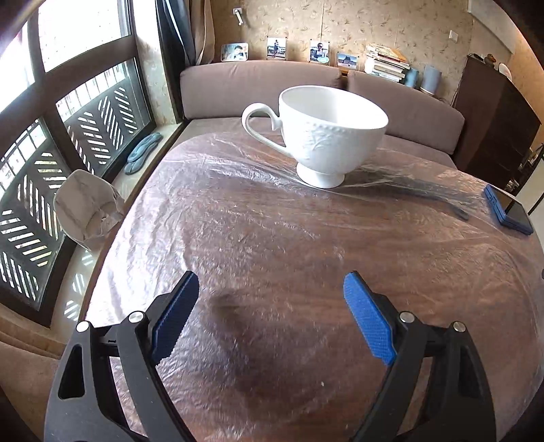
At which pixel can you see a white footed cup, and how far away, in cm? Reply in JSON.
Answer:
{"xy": [326, 143], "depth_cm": 12.1}

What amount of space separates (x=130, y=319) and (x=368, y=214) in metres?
0.17

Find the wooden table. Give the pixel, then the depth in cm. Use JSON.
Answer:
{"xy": [258, 238], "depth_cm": 14.5}

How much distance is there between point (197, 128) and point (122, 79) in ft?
1.99

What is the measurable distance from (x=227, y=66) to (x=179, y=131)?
1.611 feet

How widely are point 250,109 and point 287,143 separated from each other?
0.04 metres

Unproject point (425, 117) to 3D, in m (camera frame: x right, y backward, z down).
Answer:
(0.979, -0.925, -0.652)

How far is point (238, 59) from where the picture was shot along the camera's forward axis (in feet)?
3.27

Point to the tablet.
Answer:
[510, 211]

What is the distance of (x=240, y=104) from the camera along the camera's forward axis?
1066 millimetres

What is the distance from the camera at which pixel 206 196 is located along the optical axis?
169 millimetres

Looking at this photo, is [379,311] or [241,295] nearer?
[379,311]

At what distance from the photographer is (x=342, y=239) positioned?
145 mm

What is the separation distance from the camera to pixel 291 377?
0.09 m

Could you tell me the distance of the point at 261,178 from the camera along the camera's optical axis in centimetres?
18.1

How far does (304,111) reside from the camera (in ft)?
0.53

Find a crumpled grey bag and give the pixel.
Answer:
(85, 207)

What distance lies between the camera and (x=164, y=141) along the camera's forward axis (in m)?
1.03

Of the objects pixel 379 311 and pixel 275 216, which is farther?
pixel 275 216

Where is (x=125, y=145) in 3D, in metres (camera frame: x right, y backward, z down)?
(-0.858, -0.960, -0.448)

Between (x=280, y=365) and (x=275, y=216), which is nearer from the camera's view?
(x=280, y=365)
